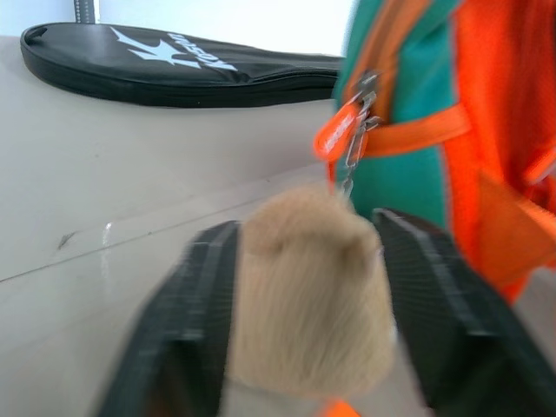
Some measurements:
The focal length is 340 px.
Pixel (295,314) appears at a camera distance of 0.104 meters.
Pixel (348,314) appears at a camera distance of 0.101 meters.
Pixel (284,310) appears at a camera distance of 0.105 meters.
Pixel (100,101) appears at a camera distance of 0.378 meters.
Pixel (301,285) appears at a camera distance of 0.105 meters.
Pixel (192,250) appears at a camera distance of 0.078 meters.
